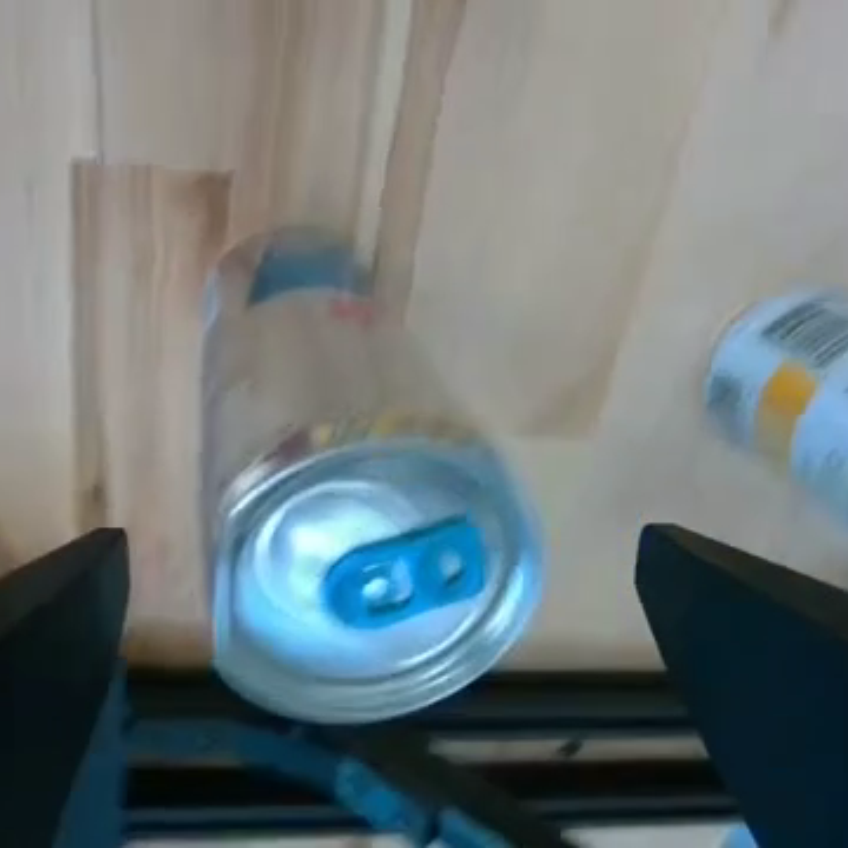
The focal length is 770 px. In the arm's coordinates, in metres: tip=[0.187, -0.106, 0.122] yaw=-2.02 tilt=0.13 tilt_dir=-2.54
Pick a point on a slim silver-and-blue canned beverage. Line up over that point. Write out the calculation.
Slim silver-and-blue canned beverage: at (371, 526)
Where the gripper would land: (387, 553)
Offset right in the picture ~ -0.002 m
Offset up in the picture ~ 0.005 m
Picture right, in the arm's axes = (cos(yaw), sin(yaw)) = (cos(-2.02), sin(-2.02)) = (-0.434, -0.901)
Picture up, in the arm's axes = (-sin(yaw), cos(yaw)) = (0.901, -0.434)
Move = offset right * picture right + offset up * picture up = -0.002 * (-0.434, -0.901) + 0.005 * (0.901, -0.434) = (0.005, 0.000) m
Goal = tip + move = (0.187, -0.106) + (0.005, 0.000) = (0.192, -0.106) m
Length of the move = sqrt(0.005**2 + 0.000**2) = 0.005 m
Lined up to begin with (within 0.02 m)? 0.005 < 0.02, so yes
